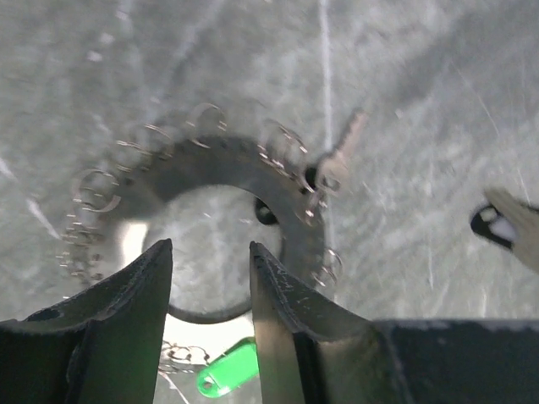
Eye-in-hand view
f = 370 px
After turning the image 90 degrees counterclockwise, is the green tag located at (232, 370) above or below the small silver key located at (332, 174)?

below

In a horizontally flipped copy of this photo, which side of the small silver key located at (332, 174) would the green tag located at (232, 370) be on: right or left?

right

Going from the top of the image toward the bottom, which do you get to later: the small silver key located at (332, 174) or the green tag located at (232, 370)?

the green tag

